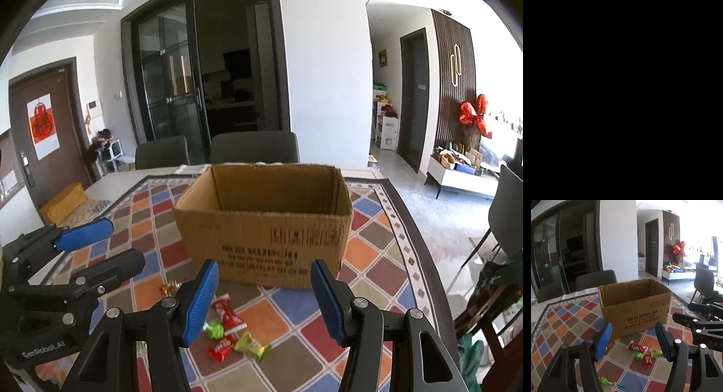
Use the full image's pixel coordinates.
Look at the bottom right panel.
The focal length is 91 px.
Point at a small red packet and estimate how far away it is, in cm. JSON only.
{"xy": [647, 360], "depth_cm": 22.5}
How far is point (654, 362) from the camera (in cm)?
23.0
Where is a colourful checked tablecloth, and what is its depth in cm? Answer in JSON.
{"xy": [565, 322], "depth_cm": 36.8}
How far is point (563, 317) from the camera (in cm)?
40.1
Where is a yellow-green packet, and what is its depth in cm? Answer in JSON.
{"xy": [656, 353], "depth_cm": 24.6}
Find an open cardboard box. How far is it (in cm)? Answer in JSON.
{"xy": [635, 309], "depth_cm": 26.0}
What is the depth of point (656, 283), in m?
0.372
